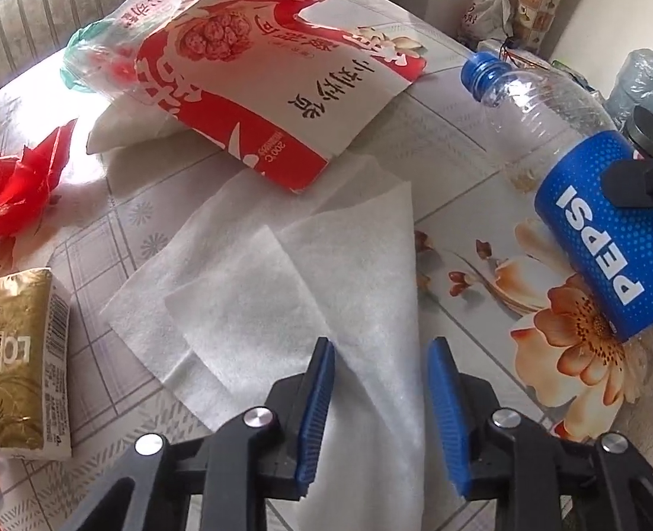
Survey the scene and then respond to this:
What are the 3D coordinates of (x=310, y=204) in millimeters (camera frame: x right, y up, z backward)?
(-8, 28, -168)

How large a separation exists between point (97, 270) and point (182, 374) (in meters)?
0.072

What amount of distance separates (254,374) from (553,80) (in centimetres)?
19.2

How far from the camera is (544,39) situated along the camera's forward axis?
1.249 m

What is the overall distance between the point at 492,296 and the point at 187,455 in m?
0.133

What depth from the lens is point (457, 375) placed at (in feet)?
0.310

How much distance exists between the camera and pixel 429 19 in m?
1.163

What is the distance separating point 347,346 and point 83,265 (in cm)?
13.5

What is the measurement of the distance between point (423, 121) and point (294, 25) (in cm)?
13.8

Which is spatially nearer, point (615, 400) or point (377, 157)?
point (615, 400)

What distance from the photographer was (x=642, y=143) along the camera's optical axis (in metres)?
0.763

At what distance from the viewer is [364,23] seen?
300 mm

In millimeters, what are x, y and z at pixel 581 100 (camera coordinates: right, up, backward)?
(119, 80, -129)

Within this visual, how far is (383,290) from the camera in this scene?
141mm

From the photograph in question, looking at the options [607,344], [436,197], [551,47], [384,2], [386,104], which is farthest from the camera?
[551,47]

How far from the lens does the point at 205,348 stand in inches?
5.24

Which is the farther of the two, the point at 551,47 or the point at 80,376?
the point at 551,47

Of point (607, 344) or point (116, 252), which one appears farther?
point (116, 252)

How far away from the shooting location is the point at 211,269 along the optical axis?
15.1cm

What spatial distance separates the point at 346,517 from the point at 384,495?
0.015 metres

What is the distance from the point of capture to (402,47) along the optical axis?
271mm

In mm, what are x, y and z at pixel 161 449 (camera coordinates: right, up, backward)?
(-38, -40, -68)

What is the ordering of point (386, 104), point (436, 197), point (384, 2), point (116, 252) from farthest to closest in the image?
point (384, 2)
point (386, 104)
point (436, 197)
point (116, 252)
